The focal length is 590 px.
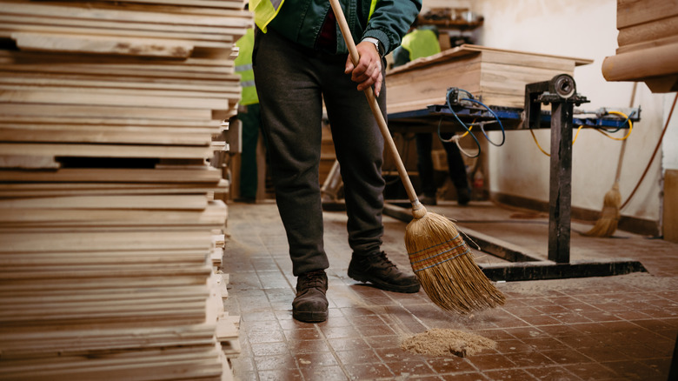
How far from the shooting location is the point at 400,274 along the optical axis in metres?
2.48

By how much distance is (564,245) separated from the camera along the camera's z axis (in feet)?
9.16

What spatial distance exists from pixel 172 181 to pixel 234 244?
241 centimetres

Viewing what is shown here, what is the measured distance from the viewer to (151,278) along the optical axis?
1207mm

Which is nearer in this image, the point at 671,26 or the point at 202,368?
the point at 202,368

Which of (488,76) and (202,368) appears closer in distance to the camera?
(202,368)

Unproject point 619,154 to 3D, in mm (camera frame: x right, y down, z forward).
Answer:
(2142, -276, 4488)

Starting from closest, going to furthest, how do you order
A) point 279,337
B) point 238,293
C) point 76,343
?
1. point 76,343
2. point 279,337
3. point 238,293

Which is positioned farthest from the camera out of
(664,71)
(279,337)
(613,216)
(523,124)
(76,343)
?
(613,216)

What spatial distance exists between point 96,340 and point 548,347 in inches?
51.1

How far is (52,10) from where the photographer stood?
1130 millimetres

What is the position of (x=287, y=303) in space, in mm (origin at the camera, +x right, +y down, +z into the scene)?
(-203, 441, 2303)

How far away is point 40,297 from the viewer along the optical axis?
1.17 metres

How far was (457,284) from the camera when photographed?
2086mm

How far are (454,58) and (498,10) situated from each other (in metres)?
3.17

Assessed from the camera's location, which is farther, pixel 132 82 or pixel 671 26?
pixel 671 26

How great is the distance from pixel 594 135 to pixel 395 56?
88.2 inches

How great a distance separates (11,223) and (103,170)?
200mm

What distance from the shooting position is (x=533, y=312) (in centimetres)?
218

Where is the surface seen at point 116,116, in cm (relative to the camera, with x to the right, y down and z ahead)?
(-45, -15, 118)

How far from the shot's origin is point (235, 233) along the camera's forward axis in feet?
13.2

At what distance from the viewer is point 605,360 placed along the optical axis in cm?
169

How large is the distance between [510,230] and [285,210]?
2695 mm
